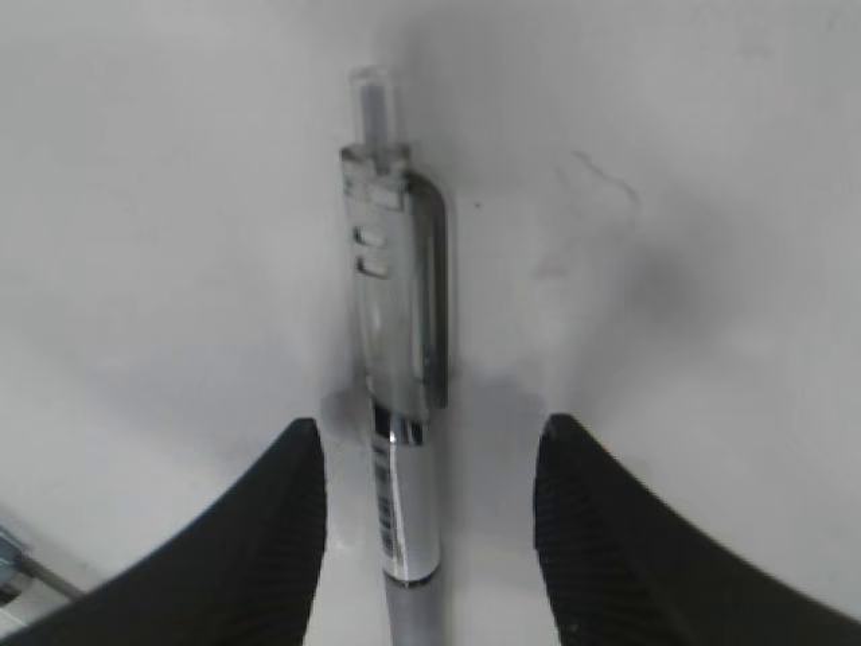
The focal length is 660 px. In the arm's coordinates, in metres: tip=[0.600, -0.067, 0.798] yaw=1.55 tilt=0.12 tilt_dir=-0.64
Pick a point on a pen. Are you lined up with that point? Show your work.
Pen: at (402, 404)
Spot straight below the gripper: (426, 436)
Offset right in the image ≈ -0.004 m
Offset up in the image ≈ 0.009 m
Image right, in the arm's axes = (cos(yaw), sin(yaw)) = (cos(1.55), sin(1.55)) = (0.021, 1.000)
Image up, in the arm's axes = (-sin(yaw), cos(yaw)) = (-1.000, 0.021)
Move = offset right × image right + offset up × image up = -0.004 × (0.021, 1.000) + 0.009 × (-1.000, 0.021) = (-0.009, -0.004) m
New position = tip + move = (0.600, -0.067) + (-0.009, -0.004) = (0.591, -0.071) m
Length of the move = √((-0.009)² + (-0.004)²) = 0.010 m
Lined up (within 0.02 m)? 0.010 < 0.02, so yes
